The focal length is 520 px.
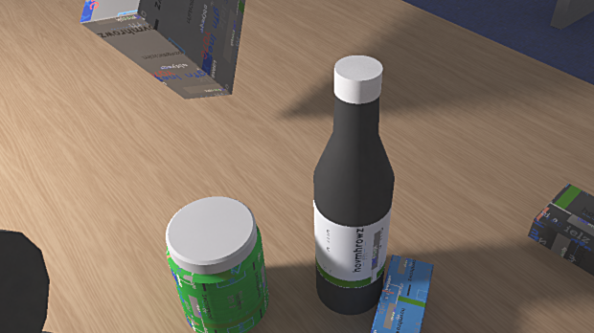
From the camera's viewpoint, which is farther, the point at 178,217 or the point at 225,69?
the point at 225,69

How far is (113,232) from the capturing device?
53.9 cm

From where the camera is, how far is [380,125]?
65.0 cm

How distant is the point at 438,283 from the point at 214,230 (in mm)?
214

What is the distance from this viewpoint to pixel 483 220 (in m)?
0.53

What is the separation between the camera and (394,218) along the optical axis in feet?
1.76

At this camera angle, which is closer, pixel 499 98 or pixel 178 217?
pixel 178 217

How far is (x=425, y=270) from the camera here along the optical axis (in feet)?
1.43

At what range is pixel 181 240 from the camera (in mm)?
391

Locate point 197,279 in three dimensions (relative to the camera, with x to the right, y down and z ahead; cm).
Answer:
(-7.2, 8.2, 38.8)

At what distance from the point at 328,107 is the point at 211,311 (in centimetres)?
34.7

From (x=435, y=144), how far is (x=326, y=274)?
0.26 meters

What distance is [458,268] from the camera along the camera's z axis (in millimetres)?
487

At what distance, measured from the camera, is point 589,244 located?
466 millimetres

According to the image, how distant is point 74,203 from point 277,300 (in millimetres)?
256

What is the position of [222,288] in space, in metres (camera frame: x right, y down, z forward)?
(-0.055, 0.090, 0.393)
